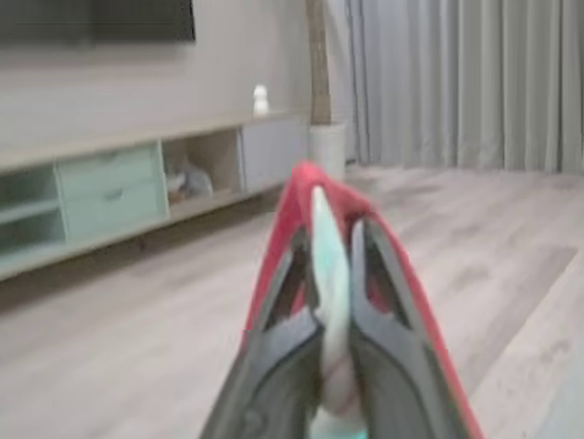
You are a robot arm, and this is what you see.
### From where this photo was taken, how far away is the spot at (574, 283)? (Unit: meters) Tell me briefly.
Depth: 1.88 m.

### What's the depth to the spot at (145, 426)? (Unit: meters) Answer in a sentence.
It's about 1.37 m away.

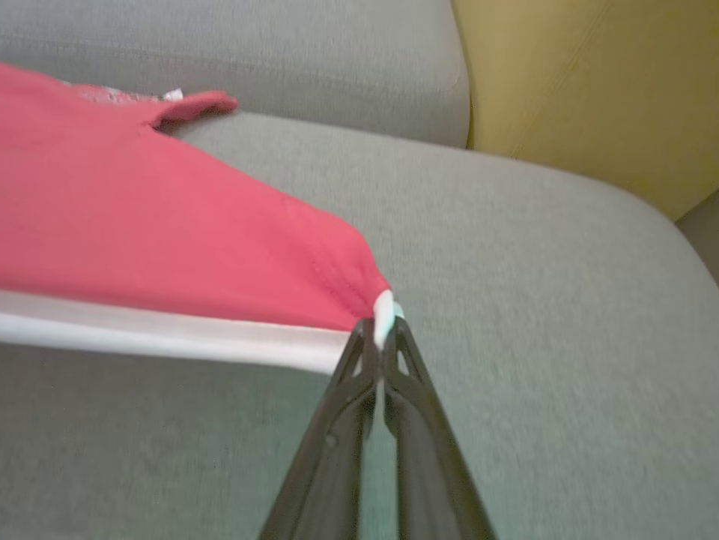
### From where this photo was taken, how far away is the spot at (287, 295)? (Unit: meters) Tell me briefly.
Depth: 0.17 m.

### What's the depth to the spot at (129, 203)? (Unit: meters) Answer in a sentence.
It's about 0.19 m away.

